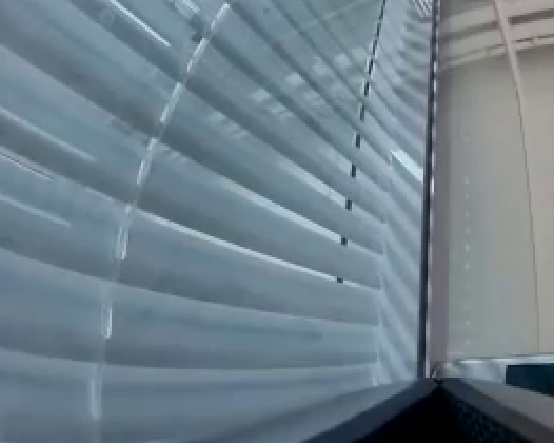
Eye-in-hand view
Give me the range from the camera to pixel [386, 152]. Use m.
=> Roughly 0.220 m.
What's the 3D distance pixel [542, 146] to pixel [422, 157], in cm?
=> ~158.6 cm
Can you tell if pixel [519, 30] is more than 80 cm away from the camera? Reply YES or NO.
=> YES.
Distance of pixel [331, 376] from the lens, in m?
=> Roughly 0.160 m from the viewpoint.
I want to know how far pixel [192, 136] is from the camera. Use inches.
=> The camera is 5.0 in from pixel [192, 136].
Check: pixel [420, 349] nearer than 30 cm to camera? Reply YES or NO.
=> YES.
